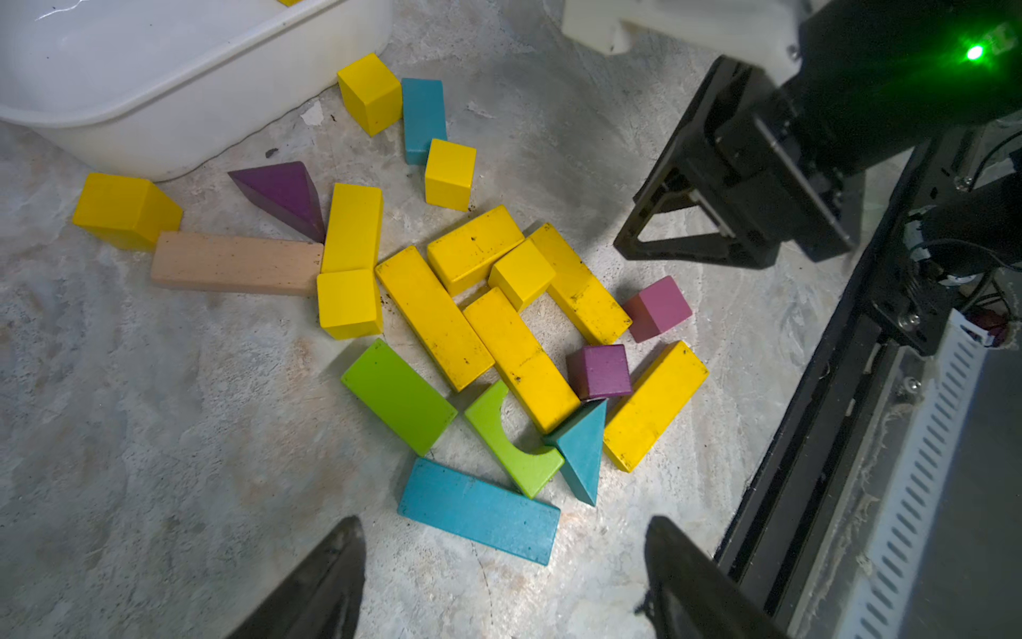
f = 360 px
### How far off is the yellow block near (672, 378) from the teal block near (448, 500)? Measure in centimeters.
16.0

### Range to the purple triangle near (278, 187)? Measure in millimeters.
212

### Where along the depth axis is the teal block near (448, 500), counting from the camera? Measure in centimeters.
20.1

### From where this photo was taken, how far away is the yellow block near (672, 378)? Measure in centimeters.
24.1

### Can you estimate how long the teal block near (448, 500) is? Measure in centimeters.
8.9

